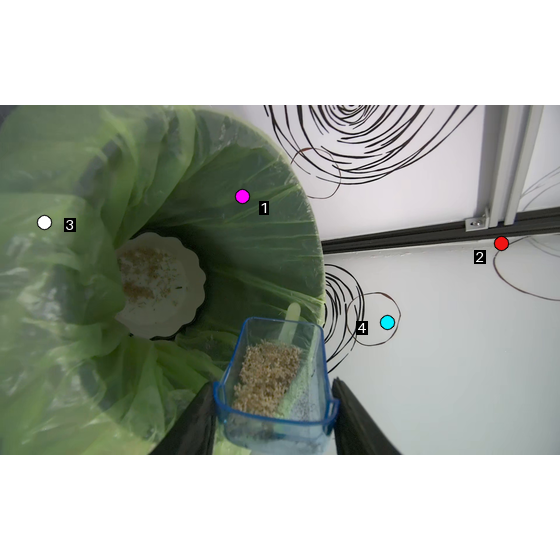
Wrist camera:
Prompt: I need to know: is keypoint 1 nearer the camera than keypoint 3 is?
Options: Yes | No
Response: No

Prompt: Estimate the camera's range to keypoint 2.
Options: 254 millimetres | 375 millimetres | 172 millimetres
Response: 375 millimetres

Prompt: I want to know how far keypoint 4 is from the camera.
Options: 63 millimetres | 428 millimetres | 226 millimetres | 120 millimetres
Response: 428 millimetres

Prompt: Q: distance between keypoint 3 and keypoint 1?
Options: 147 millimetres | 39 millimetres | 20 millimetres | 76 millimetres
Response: 147 millimetres

